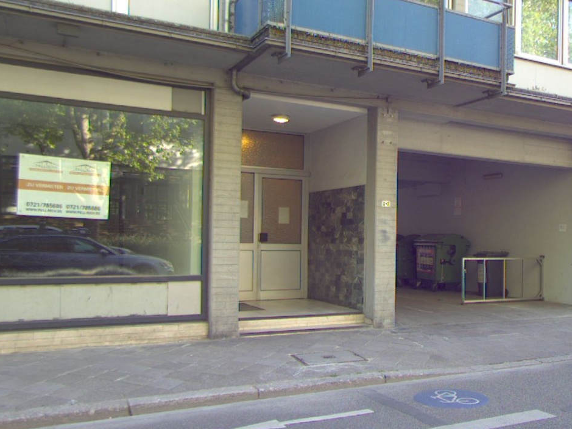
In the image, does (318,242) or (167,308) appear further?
(318,242)

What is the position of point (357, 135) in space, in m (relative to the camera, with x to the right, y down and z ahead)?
(1.19, -1.24, 9.80)

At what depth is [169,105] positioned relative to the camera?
833 centimetres

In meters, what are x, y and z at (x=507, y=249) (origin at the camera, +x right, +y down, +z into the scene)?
(5.33, 0.80, 13.87)

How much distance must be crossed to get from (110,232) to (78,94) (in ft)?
36.0

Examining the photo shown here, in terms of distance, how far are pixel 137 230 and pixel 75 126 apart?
398 centimetres

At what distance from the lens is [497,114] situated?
34.0ft

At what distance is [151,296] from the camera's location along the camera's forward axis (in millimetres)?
8205

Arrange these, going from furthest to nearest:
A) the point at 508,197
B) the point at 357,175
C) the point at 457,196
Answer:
the point at 457,196
the point at 508,197
the point at 357,175

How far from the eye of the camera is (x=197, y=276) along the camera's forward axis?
332 inches

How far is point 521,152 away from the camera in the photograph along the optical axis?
11.3 metres

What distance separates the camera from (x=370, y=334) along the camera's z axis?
8.53m

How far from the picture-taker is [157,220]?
11.4 m

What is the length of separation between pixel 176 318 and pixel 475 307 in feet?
18.4

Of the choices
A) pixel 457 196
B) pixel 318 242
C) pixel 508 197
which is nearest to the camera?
pixel 318 242

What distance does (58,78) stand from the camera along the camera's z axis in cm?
782

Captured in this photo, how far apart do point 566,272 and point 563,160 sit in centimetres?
233

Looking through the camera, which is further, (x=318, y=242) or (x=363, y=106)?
(x=318, y=242)

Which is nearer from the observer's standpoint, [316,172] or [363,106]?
[363,106]

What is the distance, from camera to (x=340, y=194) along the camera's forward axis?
10347mm

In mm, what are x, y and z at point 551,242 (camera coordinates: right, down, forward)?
(5872, 586, 12606)

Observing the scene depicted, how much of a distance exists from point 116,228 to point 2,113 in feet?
28.3

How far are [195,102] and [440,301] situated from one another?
20.6 ft
